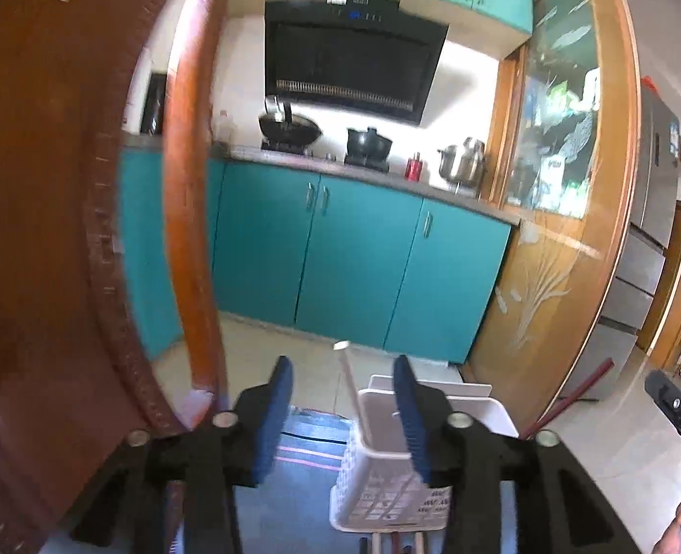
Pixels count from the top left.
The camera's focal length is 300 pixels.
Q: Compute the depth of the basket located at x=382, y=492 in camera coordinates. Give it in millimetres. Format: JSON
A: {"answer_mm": 200}
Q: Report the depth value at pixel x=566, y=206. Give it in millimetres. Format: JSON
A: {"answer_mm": 828}
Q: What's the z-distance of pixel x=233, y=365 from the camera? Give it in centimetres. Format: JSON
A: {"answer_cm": 107.1}
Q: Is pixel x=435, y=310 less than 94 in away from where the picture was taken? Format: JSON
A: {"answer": true}
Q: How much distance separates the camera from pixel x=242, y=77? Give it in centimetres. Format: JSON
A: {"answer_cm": 148.0}
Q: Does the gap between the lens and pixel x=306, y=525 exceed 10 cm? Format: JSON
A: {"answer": true}
